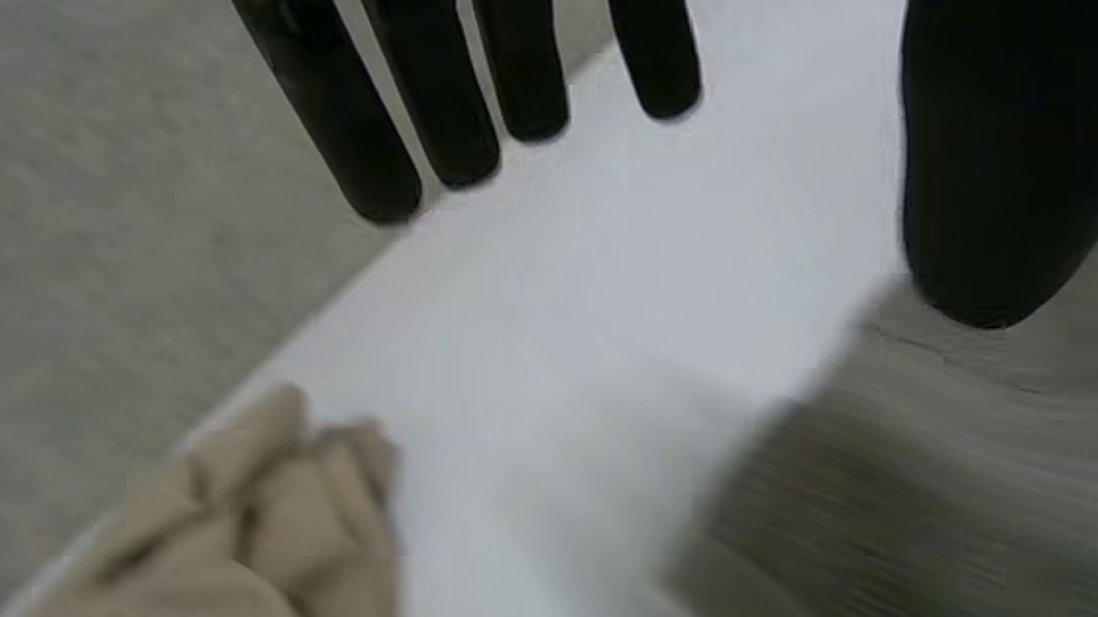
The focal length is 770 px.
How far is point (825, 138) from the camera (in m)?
0.401
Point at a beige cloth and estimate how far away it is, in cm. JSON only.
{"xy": [224, 616], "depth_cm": 28.8}
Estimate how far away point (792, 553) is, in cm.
24.6
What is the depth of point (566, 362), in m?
0.392
